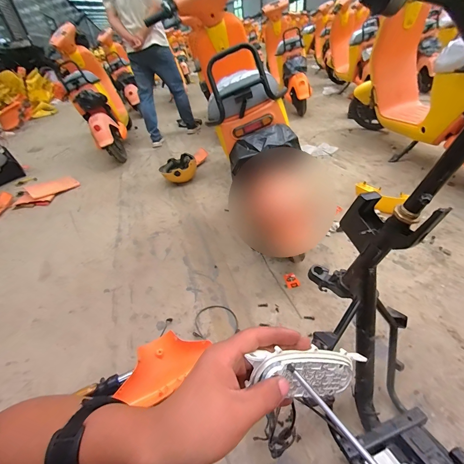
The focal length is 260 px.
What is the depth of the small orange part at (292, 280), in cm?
109.5
